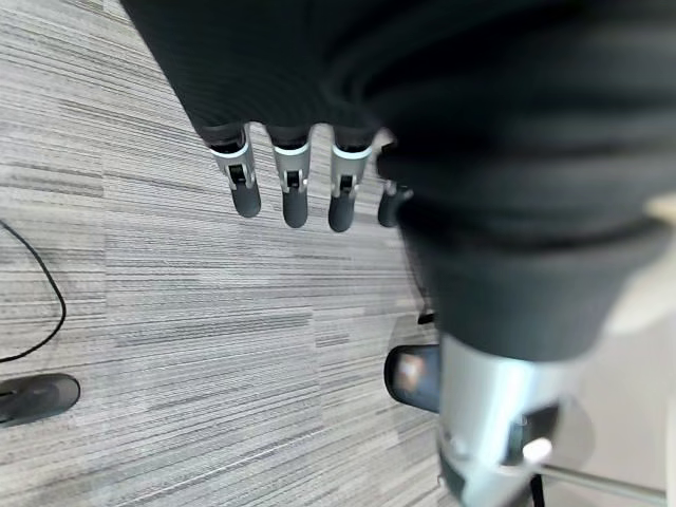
What's the range from the camera to the surface at (396, 463)? Roughly is fine.
=> It's roughly 91 cm from the lens.
What's the range from the camera to the surface at (502, 374)? Roughly is fine.
=> It's roughly 7 cm from the lens.
What's the range from the camera to the surface at (172, 336)? Roughly is fine.
=> It's roughly 59 cm from the lens.
What's the range from the camera to the surface at (254, 434)? Roughly is fine.
=> It's roughly 66 cm from the lens.
What's the range from the camera to the surface at (110, 313)? Roughly is fine.
=> It's roughly 53 cm from the lens.
What's the range from the camera to the surface at (143, 322)? Roughly is fine.
=> It's roughly 56 cm from the lens.
what depth is the surface at (292, 455) at
Roughly is fine.
=> Roughly 71 cm from the viewpoint.
